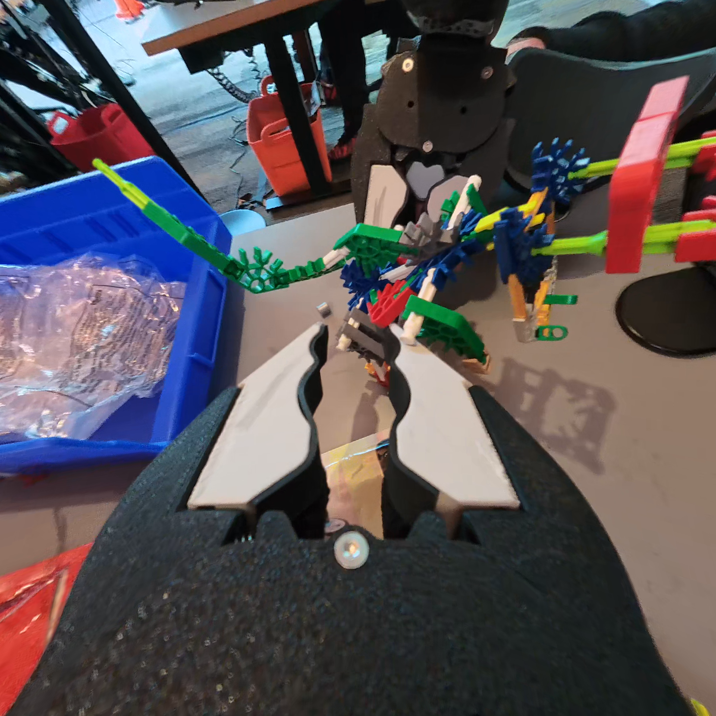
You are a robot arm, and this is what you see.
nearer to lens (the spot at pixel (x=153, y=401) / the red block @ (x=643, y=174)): red block @ (x=643, y=174)
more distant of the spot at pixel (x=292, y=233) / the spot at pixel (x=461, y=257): spot at pixel (x=292, y=233)
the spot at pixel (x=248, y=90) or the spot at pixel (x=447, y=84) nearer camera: spot at pixel (x=447, y=84)
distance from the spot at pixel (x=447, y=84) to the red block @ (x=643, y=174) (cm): 15
